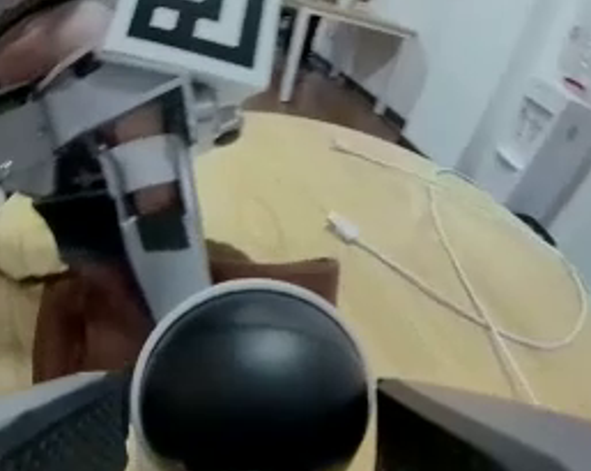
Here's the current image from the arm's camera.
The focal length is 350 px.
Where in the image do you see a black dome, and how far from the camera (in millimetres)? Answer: x=251, y=400, 73 mm
